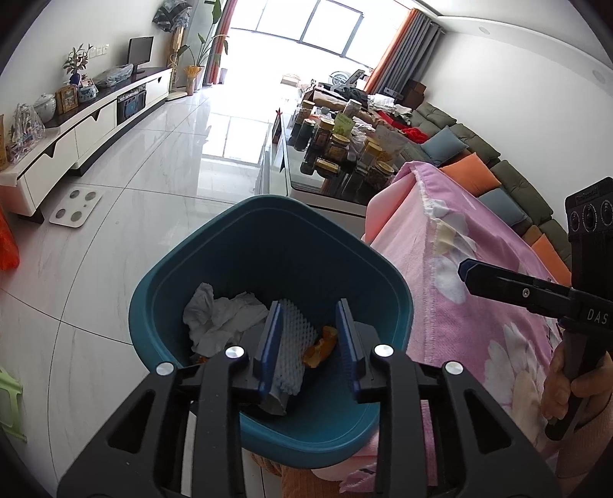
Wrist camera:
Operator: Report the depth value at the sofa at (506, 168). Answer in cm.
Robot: around 143.2cm
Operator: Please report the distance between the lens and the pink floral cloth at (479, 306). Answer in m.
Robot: around 0.146m
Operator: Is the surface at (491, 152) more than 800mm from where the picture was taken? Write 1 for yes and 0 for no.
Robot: 1
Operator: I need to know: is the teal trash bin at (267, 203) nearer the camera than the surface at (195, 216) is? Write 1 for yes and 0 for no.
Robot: 1
